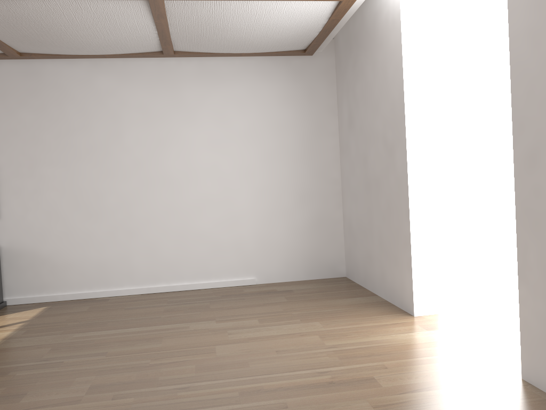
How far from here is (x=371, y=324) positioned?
3.38 meters

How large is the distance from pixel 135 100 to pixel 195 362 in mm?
3003

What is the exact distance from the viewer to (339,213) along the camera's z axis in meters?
5.18

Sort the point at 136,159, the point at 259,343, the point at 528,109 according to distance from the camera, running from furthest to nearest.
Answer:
the point at 136,159 > the point at 259,343 > the point at 528,109

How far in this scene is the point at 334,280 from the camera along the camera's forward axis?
5.04 metres

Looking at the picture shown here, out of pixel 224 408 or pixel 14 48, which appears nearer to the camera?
pixel 224 408

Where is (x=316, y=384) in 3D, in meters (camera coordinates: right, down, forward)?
(0.22, 0.91, 2.41)

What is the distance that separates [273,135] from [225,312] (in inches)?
79.5

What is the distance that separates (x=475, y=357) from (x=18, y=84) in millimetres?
4643

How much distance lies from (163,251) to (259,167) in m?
1.33

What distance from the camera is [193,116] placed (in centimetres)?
493

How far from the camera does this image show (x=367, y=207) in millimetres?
4406

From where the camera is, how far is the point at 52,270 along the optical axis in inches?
187

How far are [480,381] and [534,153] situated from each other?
3.72 feet

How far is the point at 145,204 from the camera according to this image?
4.87m

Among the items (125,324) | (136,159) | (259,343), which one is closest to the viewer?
(259,343)

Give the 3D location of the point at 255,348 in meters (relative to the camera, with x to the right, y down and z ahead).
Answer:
(-0.11, 0.91, 3.01)

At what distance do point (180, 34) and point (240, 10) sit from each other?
72cm

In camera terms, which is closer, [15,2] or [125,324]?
[15,2]

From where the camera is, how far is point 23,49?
4266 millimetres

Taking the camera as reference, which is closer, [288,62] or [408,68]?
[408,68]

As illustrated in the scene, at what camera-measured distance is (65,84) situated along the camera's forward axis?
473 cm

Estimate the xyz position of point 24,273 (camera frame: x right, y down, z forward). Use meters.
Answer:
(-2.48, 0.68, 4.72)
